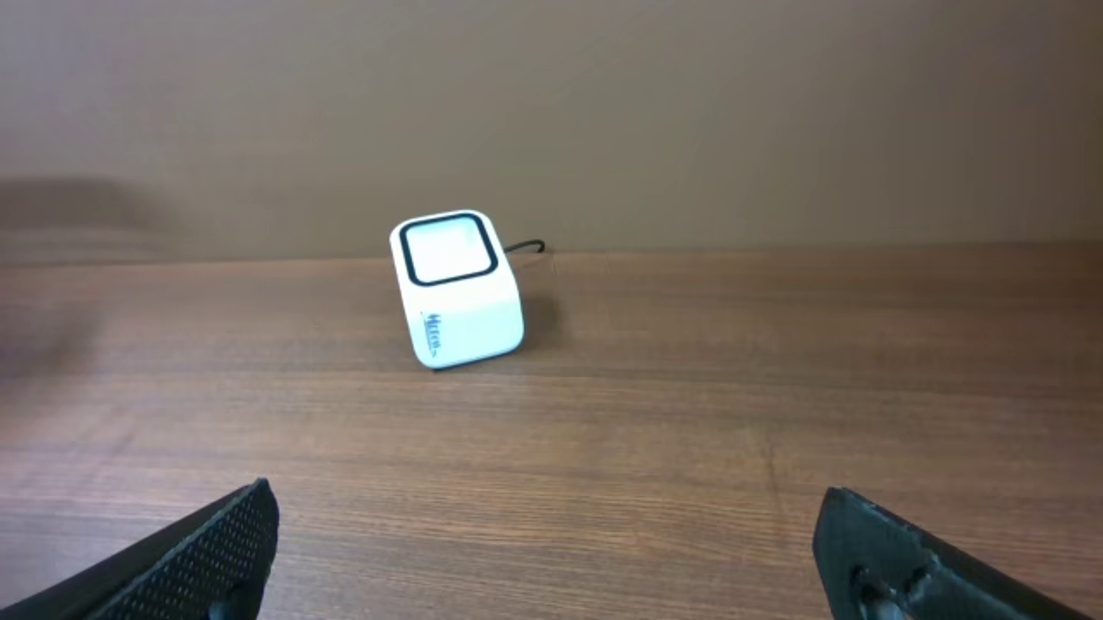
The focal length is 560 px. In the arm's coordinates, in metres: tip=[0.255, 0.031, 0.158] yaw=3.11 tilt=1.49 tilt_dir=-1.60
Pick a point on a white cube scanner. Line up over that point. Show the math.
White cube scanner: at (457, 285)
Going straight down, the gripper lands: below the image
Gap right in the image: about -0.079 m
Gap up in the image: about 0.321 m
Image right, in the arm's axes = (cos(yaw), sin(yaw)) = (cos(3.11), sin(3.11)) = (-1.000, 0.032)
Image up, in the arm's axes = (-sin(yaw), cos(yaw)) = (-0.032, -1.000)
Move = gap right * image right + gap up * image up = -0.079 * (-1.000, 0.032) + 0.321 * (-0.032, -1.000) = (0.069, -0.324) m
Target = tip + move = (0.255, 0.031) + (0.069, -0.324) = (0.324, -0.293) m
Length of the move = sqrt(0.069^2 + (-0.324)^2) = 0.331 m
Lined up before moving (within 0.02 m)? 0.331 >= 0.02, so no
